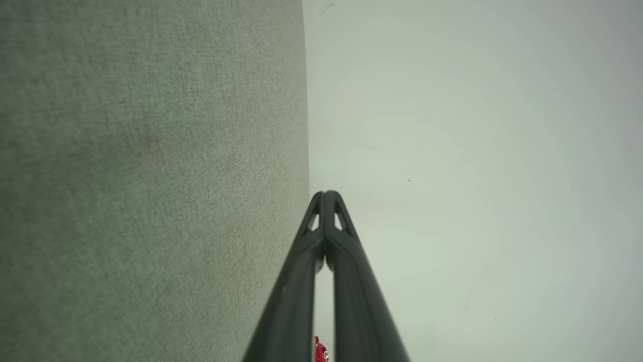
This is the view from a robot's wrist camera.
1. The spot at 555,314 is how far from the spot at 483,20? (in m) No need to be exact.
Approximately 0.69 metres.
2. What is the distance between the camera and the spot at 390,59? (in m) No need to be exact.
Approximately 0.47 metres.
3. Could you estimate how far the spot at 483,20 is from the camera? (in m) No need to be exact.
Approximately 0.42 metres.
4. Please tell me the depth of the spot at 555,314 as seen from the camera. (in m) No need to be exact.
Approximately 0.56 metres.
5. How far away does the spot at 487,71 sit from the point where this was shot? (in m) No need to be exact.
Approximately 0.43 metres.
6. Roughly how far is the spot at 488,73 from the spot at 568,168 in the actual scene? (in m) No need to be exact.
Approximately 0.25 metres.
